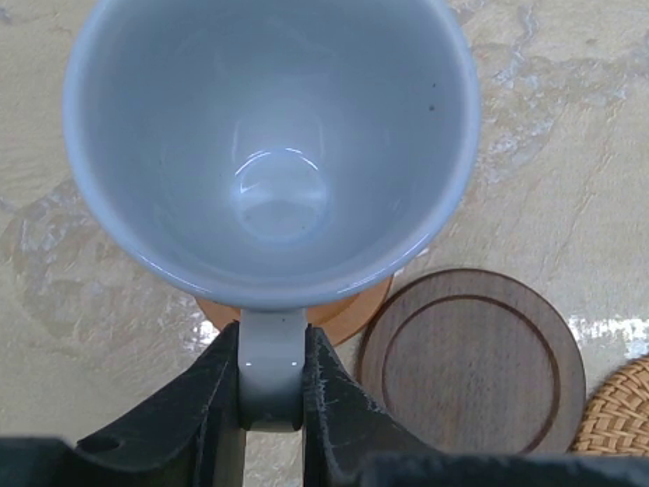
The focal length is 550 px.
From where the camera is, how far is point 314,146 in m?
0.161

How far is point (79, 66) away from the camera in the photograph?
0.107 metres

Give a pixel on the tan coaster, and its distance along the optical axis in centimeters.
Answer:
(346,311), 22.4 centimeters

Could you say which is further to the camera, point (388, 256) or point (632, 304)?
point (632, 304)

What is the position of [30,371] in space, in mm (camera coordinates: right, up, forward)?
(-128, -56, 231)

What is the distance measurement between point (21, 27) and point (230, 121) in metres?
0.181

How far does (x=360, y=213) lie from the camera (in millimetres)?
148

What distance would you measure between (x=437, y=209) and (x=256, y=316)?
0.044 m

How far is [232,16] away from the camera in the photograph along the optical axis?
0.423ft

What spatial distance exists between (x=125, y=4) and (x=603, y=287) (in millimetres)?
208

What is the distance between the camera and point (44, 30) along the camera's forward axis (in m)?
0.261

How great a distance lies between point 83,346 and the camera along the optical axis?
0.232 meters

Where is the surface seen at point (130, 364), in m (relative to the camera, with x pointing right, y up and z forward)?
(-0.083, -0.052, 0.230)

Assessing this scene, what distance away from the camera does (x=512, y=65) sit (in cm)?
24.9

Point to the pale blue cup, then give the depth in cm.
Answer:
(269, 118), 15.6 cm

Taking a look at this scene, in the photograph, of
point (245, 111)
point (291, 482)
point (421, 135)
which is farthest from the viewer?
point (291, 482)

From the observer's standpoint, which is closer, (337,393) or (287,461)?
(337,393)

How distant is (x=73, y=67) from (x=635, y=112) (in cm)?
23.2

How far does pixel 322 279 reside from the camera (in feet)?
0.347
